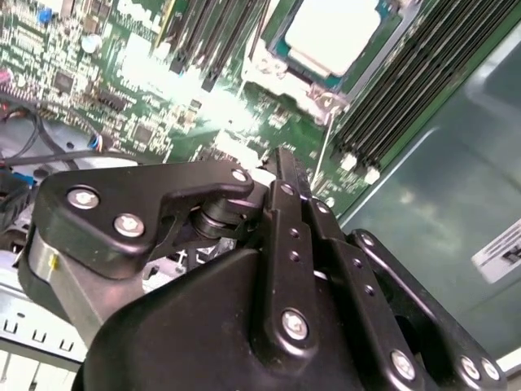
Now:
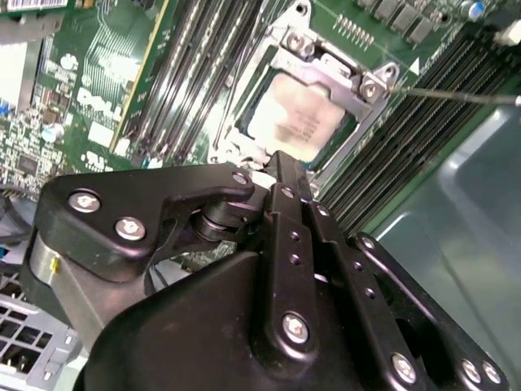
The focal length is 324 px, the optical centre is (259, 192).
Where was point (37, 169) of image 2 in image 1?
[72, 87]
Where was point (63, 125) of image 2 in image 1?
[101, 36]
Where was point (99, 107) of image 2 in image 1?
[139, 16]
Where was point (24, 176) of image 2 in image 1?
[58, 94]
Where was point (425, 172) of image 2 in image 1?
[452, 87]
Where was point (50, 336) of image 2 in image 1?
hidden
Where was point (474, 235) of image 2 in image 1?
[507, 125]
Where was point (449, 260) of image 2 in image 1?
[483, 153]
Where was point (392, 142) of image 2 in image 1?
[422, 53]
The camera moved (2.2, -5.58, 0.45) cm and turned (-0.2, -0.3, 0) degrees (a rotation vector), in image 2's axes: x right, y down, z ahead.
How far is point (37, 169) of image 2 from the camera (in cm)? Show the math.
In image 1: (72, 87)
Lens distortion: small
Without the rotation = (72, 87) rotated by (0.2, 0.3, 0) degrees = (74, 86)
Shift in y = 86 - 169 = -83 px
Pixels from centre = 86 - 192 = -106 px
Depth = (focal length * move down - pixels from centre * move ahead) / shift = (324 * (-5.58) - (-106) * 0.45) / (-83) = (-1807.92 - (-47.7)) / (-83) = -1760.22 / (-83) = 21.2 cm
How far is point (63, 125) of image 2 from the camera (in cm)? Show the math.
In image 1: (101, 36)
Lens distortion: small
Without the rotation = (101, 36) rotated by (0.2, 0.3, 0) degrees = (103, 35)
Shift in y = 35 - 125 = -90 px
Pixels from centre = 35 - 192 = -157 px
Depth = (focal length * move down - pixels from centre * move ahead) / shift = (324 * (-5.58) - (-157) * 0.45) / (-90) = (-1807.92 - (-70.65)) / (-90) = -1737.27 / (-90) = 19.3 cm
